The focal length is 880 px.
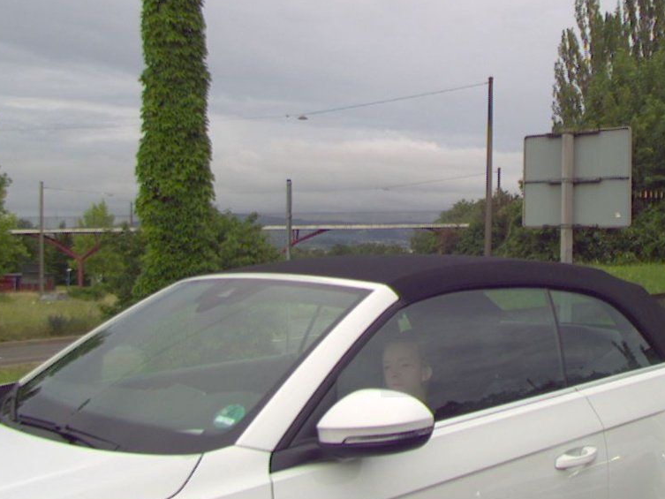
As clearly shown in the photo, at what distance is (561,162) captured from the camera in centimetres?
1421

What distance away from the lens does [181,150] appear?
1447 centimetres

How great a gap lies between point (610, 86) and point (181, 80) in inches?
1142

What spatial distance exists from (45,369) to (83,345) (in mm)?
172

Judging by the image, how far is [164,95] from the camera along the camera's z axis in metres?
14.5

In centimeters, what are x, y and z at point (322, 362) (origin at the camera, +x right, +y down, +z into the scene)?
(-4, 49, 392)

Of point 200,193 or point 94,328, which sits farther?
point 200,193

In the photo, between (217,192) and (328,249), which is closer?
(328,249)

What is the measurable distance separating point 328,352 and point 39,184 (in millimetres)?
78519

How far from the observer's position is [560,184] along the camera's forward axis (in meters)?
14.2

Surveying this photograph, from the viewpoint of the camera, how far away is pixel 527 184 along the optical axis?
1469cm

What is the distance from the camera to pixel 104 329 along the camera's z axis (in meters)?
3.27

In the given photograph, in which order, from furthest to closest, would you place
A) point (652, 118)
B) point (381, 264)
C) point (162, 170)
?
point (652, 118), point (162, 170), point (381, 264)

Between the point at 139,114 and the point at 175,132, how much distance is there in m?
0.65

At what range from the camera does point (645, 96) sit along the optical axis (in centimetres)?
3702

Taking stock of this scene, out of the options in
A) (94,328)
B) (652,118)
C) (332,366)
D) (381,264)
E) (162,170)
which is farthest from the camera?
(652,118)

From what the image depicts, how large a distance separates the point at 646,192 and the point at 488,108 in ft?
35.8

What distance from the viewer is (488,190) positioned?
42.4 m

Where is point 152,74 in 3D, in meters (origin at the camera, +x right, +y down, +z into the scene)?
(-2.90, -2.73, 14.58)

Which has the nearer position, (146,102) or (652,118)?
(146,102)

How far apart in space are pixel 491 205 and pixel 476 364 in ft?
159

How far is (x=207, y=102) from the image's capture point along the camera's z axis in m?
14.8

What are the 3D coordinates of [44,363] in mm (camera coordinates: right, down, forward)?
(-1029, 395, 3243)
